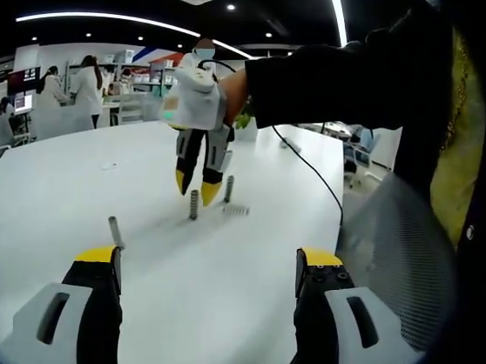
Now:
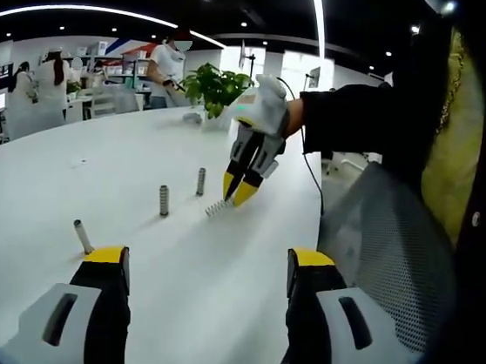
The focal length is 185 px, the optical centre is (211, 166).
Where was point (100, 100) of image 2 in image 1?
[128, 107]
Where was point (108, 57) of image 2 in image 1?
[135, 65]
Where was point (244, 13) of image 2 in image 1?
[268, 23]
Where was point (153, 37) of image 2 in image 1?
[180, 46]
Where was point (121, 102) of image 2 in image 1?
[148, 110]
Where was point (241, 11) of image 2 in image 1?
[265, 22]
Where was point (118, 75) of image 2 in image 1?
[145, 83]
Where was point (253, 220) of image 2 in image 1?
[276, 226]
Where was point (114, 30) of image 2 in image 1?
[140, 38]
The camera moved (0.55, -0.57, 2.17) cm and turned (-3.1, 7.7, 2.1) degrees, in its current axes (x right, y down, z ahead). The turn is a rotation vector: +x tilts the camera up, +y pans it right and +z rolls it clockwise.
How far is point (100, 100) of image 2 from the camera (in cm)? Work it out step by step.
Same point in image 1: (128, 107)
Lens distortion: too large to triangulate
Depth by eye ~ 243.9 cm
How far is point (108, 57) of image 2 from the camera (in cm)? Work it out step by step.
Same point in image 1: (135, 65)
Lens distortion: too large to triangulate
Depth by eye ~ 403.9 cm
